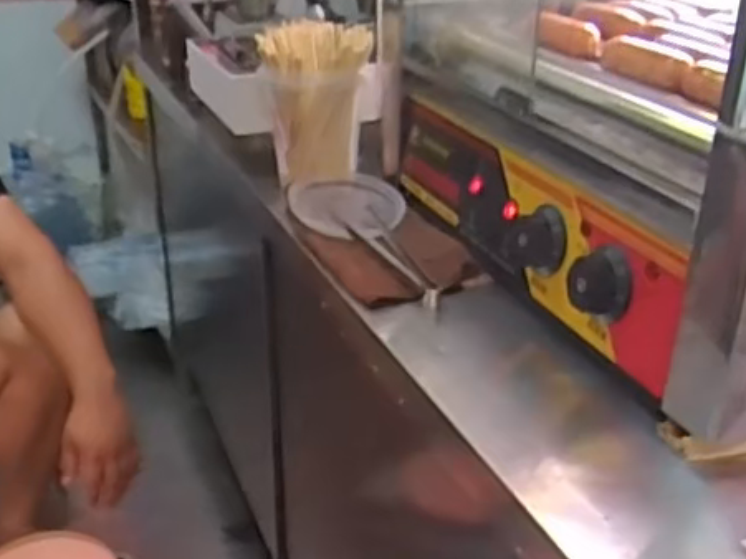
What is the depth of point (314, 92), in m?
0.990
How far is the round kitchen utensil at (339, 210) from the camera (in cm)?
96.0
